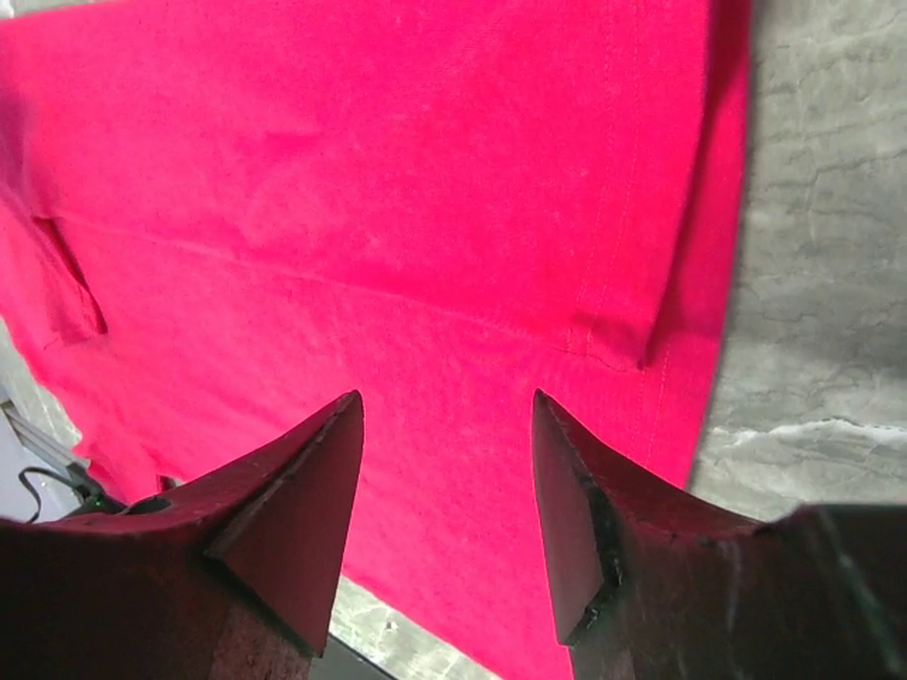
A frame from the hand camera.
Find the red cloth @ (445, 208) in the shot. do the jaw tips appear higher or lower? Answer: The jaw tips are lower in the shot.
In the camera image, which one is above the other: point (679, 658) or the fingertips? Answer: The fingertips appear above point (679, 658) in the camera image.
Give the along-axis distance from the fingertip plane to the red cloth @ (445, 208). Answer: Roughly 7.6 centimetres ahead of the tips.
